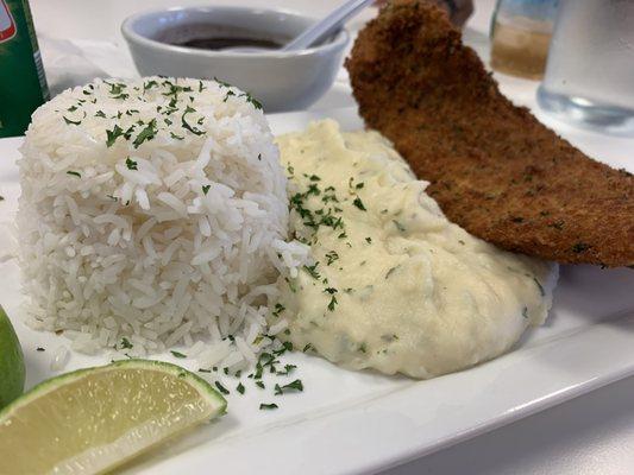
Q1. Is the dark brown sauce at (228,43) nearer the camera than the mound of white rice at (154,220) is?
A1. no

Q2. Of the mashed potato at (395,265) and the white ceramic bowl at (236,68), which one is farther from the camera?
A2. white ceramic bowl

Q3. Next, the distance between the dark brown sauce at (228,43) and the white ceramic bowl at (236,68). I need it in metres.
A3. 0.055

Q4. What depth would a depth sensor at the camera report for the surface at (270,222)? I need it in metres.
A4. 0.330

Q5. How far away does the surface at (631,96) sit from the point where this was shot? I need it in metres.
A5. 0.452

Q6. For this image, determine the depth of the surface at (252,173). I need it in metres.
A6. 0.328

